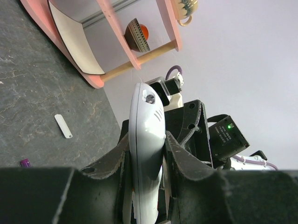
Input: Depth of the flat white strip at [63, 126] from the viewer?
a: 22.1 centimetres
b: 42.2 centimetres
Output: b
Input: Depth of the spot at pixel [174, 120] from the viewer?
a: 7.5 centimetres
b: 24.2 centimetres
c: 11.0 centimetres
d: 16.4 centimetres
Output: b
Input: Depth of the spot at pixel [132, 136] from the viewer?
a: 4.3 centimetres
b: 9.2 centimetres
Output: b
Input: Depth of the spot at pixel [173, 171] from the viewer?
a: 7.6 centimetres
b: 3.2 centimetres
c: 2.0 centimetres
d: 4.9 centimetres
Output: a
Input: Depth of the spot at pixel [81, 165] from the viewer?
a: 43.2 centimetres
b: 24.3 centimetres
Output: a
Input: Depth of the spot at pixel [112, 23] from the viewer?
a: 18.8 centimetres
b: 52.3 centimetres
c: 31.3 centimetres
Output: b
